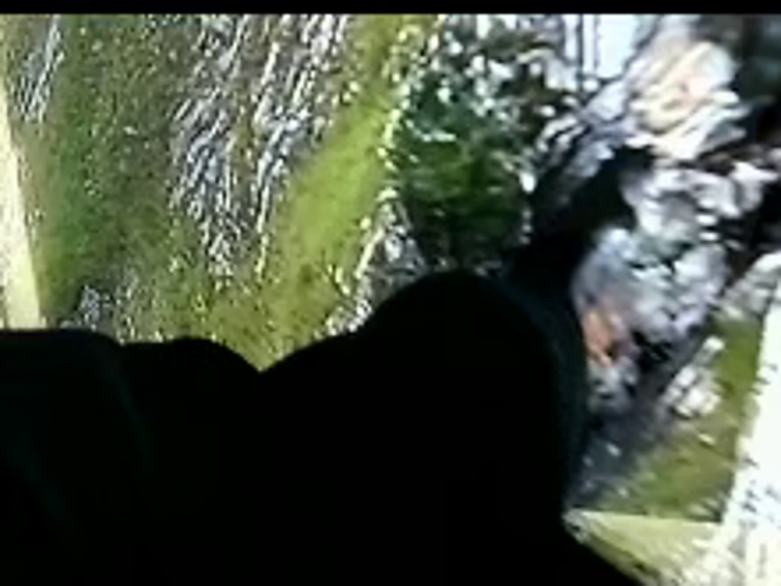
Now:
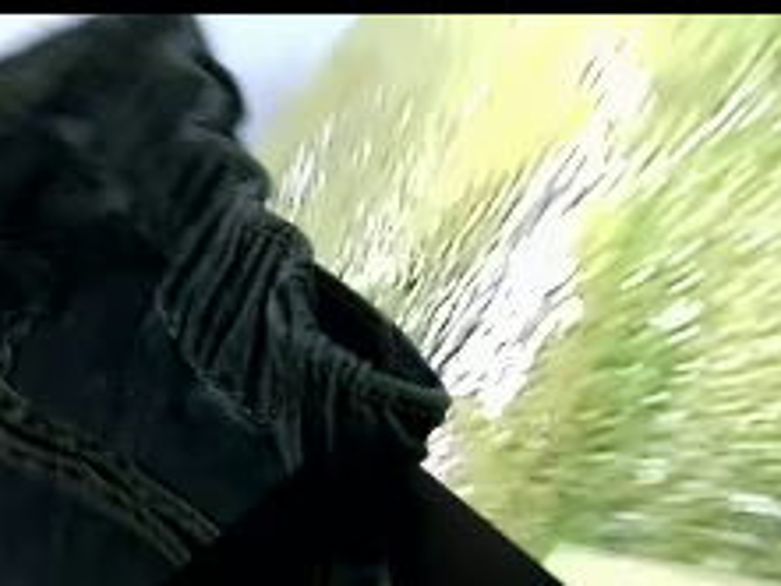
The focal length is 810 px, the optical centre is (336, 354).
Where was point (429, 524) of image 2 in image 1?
on the gripper
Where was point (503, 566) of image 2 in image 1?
on the gripper
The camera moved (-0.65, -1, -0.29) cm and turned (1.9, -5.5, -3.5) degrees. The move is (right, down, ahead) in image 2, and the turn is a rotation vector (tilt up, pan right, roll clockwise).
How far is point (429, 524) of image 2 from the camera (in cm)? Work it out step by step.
Same point in image 1: it moves with the camera, so can't triangulate
Depth by eye ≈ 12.7 cm
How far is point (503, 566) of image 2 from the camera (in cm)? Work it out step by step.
Same point in image 1: it moves with the camera, so can't triangulate
Depth by eye ≈ 11.3 cm
